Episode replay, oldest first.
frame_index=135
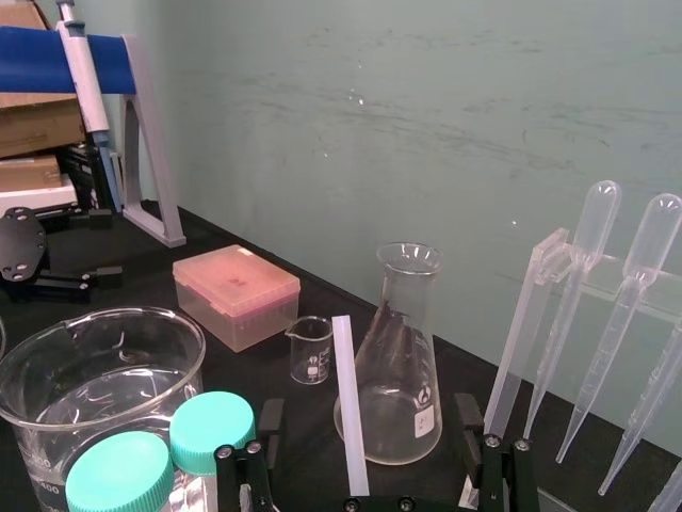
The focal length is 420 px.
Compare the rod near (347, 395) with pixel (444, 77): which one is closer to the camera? the rod near (347, 395)
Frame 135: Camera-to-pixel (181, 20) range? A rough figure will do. 107 cm
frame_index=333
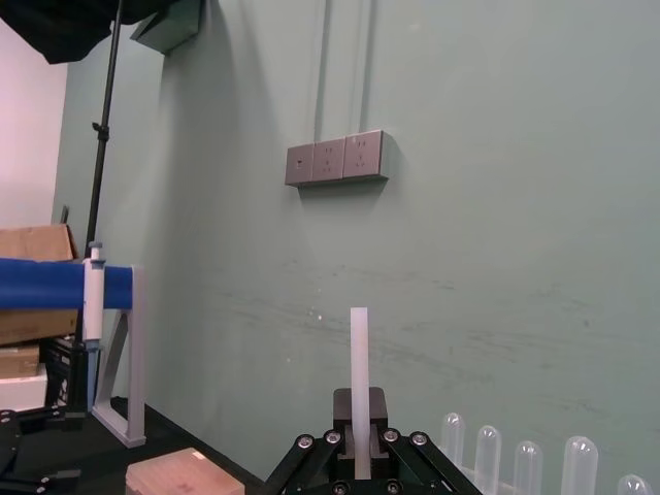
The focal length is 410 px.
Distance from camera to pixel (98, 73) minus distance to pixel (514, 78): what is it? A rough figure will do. 141 cm
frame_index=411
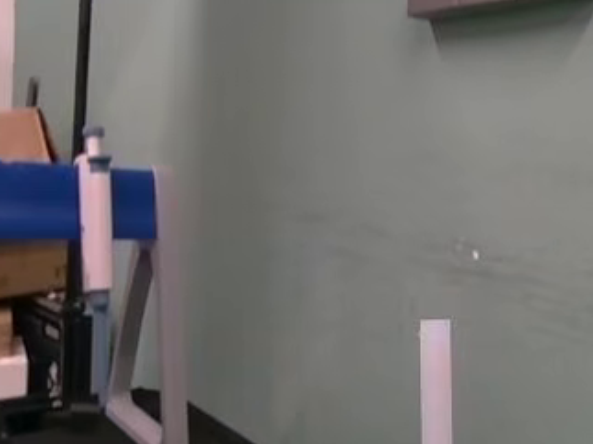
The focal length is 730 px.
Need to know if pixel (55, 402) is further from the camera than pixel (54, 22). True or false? false
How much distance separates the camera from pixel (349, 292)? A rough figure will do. 106 cm
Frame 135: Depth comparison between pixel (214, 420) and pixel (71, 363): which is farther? pixel (71, 363)
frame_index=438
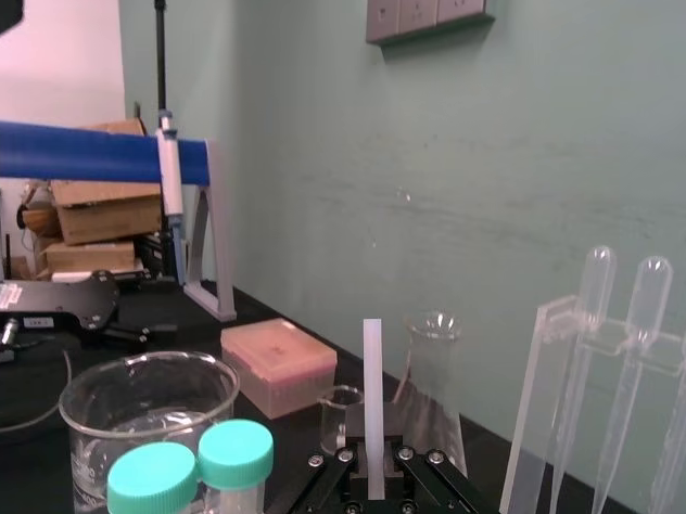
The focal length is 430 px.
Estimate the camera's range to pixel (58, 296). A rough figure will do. 38 cm
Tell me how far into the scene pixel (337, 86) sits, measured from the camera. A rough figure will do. 97 cm
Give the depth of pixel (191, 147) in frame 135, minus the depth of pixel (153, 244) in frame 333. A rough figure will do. -21 cm
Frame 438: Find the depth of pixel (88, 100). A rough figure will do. 235 cm
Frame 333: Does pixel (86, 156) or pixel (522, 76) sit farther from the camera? pixel (86, 156)
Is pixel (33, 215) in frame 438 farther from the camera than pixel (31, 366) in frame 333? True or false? true
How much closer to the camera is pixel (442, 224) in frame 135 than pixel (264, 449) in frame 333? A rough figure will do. 24 cm
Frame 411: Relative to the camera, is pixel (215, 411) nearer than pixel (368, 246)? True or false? false
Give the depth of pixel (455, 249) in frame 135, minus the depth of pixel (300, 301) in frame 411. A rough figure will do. -45 cm
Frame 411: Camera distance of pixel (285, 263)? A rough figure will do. 120 cm
